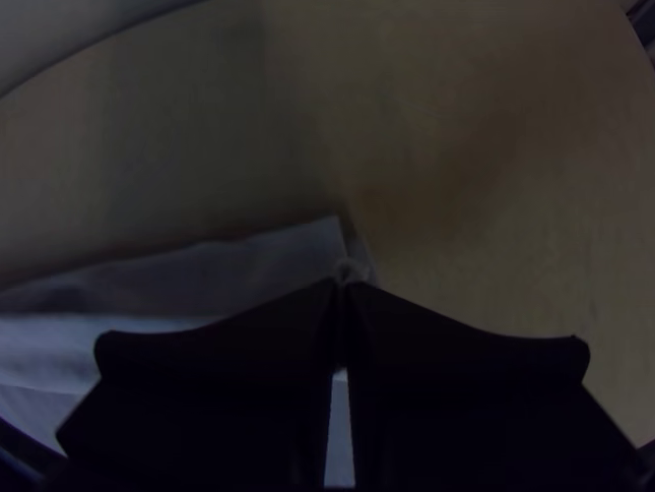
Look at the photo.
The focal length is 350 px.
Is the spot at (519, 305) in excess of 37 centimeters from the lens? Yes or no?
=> no
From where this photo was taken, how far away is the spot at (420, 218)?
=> approximately 16 centimeters
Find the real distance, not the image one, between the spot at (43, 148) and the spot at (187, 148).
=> approximately 13 centimeters
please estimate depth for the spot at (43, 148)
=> approximately 18 centimeters
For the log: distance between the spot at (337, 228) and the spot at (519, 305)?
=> approximately 10 centimeters
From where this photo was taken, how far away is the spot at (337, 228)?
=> approximately 17 centimeters
